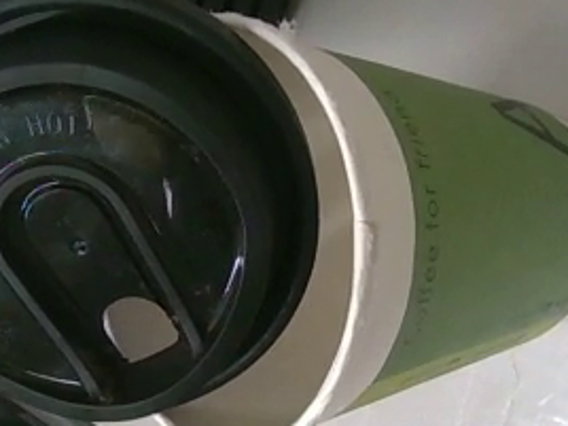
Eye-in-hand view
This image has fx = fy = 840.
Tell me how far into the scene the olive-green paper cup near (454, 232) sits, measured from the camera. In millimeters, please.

Approximately 153 millimeters

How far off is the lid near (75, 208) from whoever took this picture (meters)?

Approximately 0.134 meters

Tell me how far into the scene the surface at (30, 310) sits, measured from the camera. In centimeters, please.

Approximately 14.0 centimeters

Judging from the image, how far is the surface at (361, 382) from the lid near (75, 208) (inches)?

Approximately 2.2 inches

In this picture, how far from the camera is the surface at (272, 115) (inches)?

Approximately 5.2 inches

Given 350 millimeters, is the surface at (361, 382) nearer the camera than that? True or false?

True

